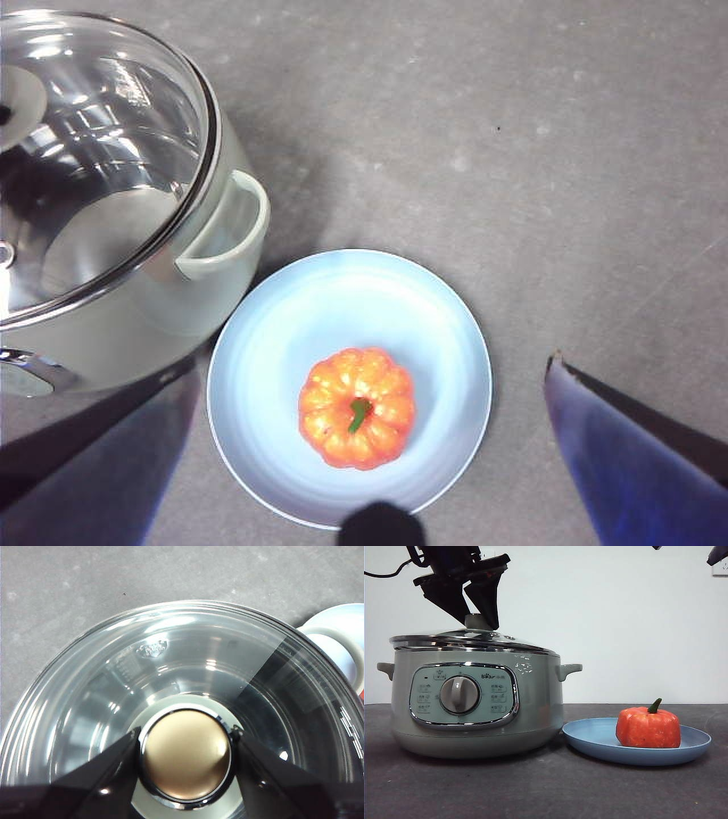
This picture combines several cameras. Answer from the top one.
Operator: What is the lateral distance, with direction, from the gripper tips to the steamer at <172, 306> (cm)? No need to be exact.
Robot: Approximately 12 cm left.
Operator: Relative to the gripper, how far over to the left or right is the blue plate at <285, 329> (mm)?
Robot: Estimate: 68 mm left.
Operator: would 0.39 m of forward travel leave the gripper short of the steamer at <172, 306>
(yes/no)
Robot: no
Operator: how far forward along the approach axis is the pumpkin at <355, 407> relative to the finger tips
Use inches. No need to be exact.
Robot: Something like 6 in.
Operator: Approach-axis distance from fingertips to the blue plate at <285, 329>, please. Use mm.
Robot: About 241 mm along the axis.
